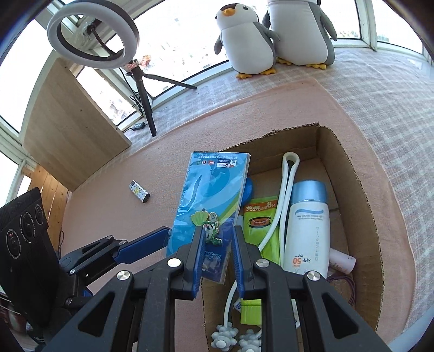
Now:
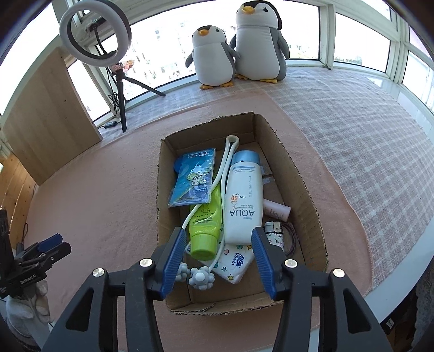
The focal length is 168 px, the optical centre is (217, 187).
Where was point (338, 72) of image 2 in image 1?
[383, 54]
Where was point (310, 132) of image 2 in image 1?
[376, 142]
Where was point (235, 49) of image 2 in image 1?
[271, 29]
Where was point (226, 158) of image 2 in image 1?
[286, 188]
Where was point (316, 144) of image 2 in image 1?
[384, 160]
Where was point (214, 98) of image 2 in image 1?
[256, 91]
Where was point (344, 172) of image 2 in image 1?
[410, 200]
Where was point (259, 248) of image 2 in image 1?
on the gripper
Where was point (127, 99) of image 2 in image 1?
[153, 96]
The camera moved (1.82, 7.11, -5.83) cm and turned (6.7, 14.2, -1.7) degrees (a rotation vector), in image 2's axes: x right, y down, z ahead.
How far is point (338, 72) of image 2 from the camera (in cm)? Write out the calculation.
Match in image 1: (383, 54)
Lens distortion: too large to triangulate
Depth by eye ≈ 45.2 cm
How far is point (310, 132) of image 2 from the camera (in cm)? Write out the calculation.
Match in image 1: (376, 142)
Lens distortion: too large to triangulate
Depth by eye ≈ 29.4 cm
